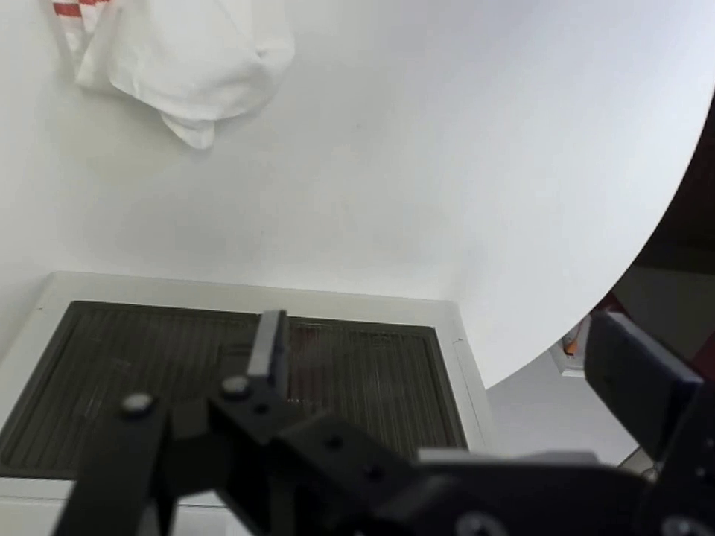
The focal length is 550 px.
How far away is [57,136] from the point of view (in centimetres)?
48.4

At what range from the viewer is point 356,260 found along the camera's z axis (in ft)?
1.918

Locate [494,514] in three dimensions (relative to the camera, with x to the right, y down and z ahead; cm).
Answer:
(1.9, 3.4, 7.6)

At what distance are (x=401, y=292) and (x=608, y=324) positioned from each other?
0.463m

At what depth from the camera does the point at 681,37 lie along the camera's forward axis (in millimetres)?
463

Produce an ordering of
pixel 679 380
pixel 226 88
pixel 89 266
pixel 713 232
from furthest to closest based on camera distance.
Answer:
pixel 713 232
pixel 89 266
pixel 226 88
pixel 679 380

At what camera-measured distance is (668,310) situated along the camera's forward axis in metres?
1.166

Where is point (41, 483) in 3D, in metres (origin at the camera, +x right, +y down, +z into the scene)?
(-0.241, 0.165, 0.406)

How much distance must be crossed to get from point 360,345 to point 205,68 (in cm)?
31.0

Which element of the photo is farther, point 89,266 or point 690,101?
point 89,266

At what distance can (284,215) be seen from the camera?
0.548 meters

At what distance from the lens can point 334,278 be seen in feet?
1.965

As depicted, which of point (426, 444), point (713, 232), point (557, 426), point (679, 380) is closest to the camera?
point (679, 380)

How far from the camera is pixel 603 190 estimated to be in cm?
54.6

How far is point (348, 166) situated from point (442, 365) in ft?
0.726

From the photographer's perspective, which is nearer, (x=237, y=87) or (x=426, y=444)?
(x=237, y=87)

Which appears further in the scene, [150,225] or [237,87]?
[150,225]

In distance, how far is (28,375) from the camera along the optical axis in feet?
1.589

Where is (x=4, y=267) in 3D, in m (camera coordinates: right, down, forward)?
(-0.377, 0.000, 0.567)

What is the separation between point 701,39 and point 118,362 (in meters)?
0.586

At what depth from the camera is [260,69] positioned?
1.352 feet

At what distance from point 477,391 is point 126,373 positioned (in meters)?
0.336

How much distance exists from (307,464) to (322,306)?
1.688ft
